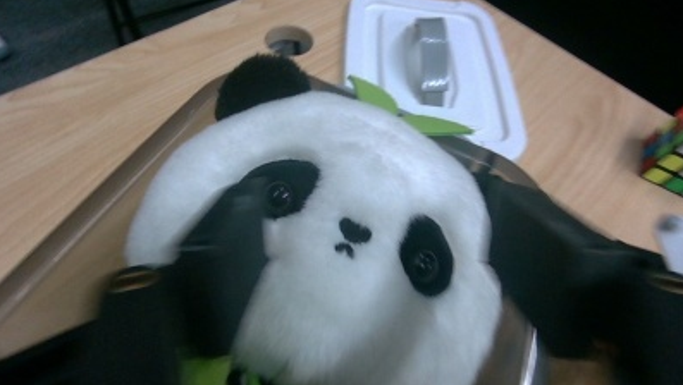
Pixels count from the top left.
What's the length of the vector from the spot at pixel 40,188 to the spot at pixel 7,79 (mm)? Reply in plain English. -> Straight-line distance, the spot at pixel 40,188 to the spot at pixel 7,79: 1165 millimetres.
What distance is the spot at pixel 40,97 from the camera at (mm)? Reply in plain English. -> The distance between the camera and the spot at pixel 40,97 comes out to 311 millimetres.
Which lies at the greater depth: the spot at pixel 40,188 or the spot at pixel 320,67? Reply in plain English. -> Of the spot at pixel 40,188 and the spot at pixel 320,67, the one with the larger depth is the spot at pixel 320,67.
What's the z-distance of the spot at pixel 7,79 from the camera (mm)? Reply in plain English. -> Relative to the camera, the spot at pixel 7,79 sits at a depth of 1092 millimetres.
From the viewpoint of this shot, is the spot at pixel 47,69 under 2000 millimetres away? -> Yes.
